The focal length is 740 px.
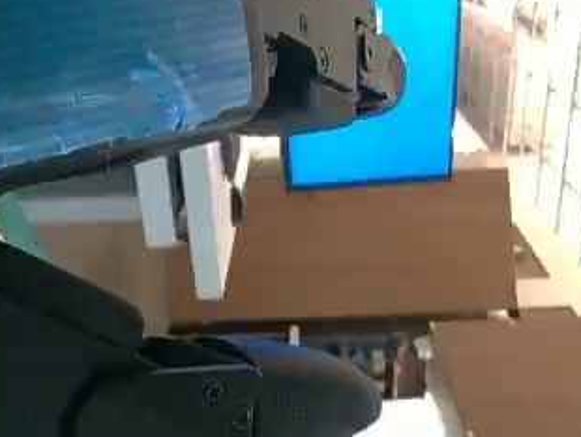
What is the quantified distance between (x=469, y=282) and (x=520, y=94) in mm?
1824

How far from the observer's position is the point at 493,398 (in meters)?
2.955

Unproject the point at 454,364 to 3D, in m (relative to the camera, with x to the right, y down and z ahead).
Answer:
(0.719, 0.644, 3.195)

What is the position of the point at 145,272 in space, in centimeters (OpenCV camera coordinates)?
(-76.4, 28.9, 384.4)

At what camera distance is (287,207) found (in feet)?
13.325

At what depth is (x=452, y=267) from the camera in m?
3.833

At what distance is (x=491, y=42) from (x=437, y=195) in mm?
1677

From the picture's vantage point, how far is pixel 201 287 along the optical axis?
142.8 cm

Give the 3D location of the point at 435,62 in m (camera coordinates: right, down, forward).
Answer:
(0.275, -0.292, 1.436)

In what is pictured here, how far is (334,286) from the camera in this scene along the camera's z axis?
3907 millimetres

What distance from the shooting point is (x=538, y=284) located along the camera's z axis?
4224 millimetres

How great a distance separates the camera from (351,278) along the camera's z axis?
3902 mm

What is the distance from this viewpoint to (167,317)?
13.488 feet

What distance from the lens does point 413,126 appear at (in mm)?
1504
